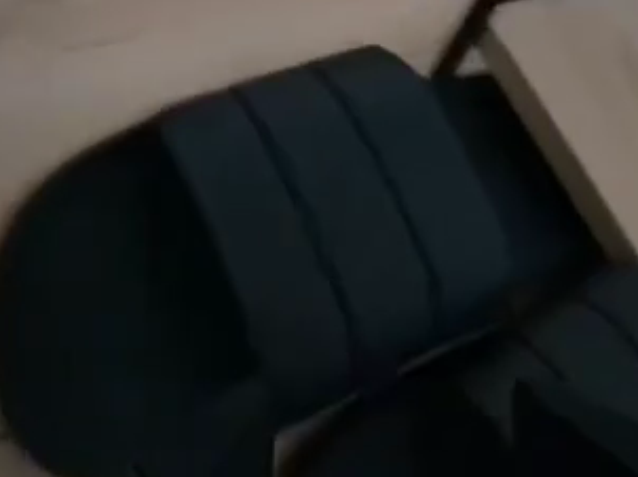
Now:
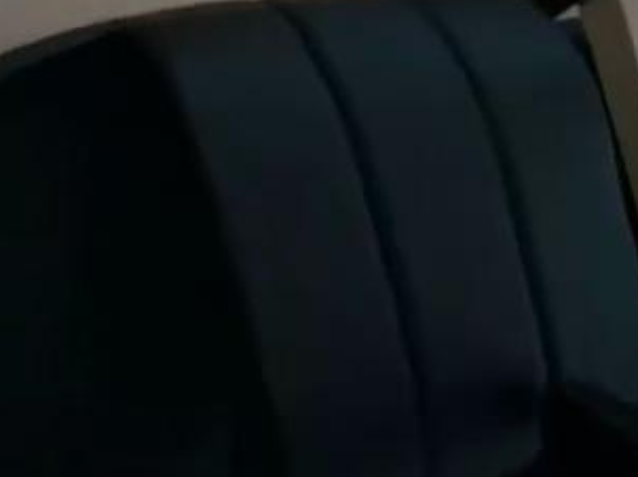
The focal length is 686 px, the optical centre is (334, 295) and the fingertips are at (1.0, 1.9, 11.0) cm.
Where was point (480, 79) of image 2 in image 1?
[363, 123]
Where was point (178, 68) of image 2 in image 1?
[171, 135]
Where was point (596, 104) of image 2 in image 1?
[456, 131]
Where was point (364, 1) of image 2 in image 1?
[282, 77]
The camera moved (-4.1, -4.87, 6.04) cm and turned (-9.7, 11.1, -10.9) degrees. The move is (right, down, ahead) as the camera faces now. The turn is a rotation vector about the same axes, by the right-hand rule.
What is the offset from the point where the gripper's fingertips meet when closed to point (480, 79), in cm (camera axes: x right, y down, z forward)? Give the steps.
Same point in image 1: (363, 123)
Lens distortion: small
With the camera's turn undone = (363, 123) rotated by (9.7, -11.1, 10.9) degrees = (274, -12)
Parallax in x = 274 - 480 = -206 px
Pixels from centre = 274 - 334 = -60 px
Depth = (focal length × move right - pixels from centre × move ahead) / parallax = (686 × (-4.1) - (-60) × 6.04) / (-206) = (-2812.6 - (-362.4)) / (-206) = -2450.2 / (-206) = 11.9 cm
Right of the camera = (x - centre x) × depth / focal length = (480 - 334) × 11.9 / 686 = 2.5 cm
Down from the camera = (y - centre y) × depth / focal length = (79 - 295) × 11.9 / 686 = -3.7 cm
From the fingertips = (right, down, depth) - fingertips = (2.5, -3.7, 11.9) - (1.0, 1.9, 11.0) = (1.5, -5.6, 0.9) cm
If I closed now, would that point be between the fingertips? no
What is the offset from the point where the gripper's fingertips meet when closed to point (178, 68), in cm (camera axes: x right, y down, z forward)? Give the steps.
Same point in image 1: (171, 135)
Lens distortion: small
With the camera's turn undone = (171, 135) rotated by (9.7, -11.1, 10.9) degrees = (58, -55)
Parallax in y = -55 - 68 = -123 px
Pixels from centre = -55 - 295 = -350 px
Depth = (focal length × move down - pixels from centre × move ahead) / parallax = (686 × (-4.87) - (-350) × 6.04) / (-123) = (-3340.82 - (-2114)) / (-123) = -1226.82 / (-123) = 10.0 cm
Right of the camera = (x - centre x) × depth / focal length = (178 - 334) × 10.0 / 686 = -2.3 cm
Down from the camera = (y - centre y) × depth / focal length = (68 - 295) × 10.0 / 686 = -3.3 cm
From the fingertips = (right, down, depth) - fingertips = (-2.3, -3.3, 10.0) - (1.0, 1.9, 11.0) = (-3.3, -5.2, -1.0) cm
If I closed now, would that point be between the fingertips? no
